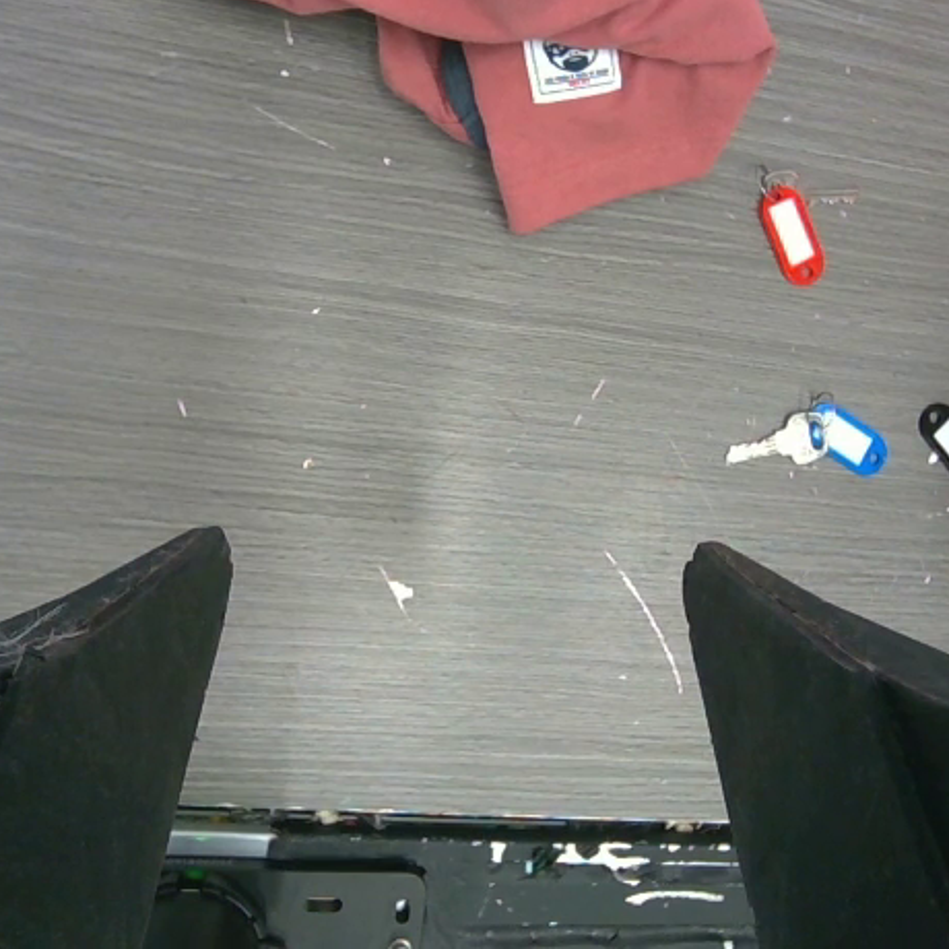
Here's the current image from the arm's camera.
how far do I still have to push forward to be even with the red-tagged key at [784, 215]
about 25.2 centimeters
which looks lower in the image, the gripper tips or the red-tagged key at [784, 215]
the gripper tips
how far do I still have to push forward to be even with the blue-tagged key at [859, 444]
about 17.6 centimeters
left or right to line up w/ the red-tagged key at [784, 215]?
right
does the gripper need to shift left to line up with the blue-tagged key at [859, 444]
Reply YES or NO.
NO
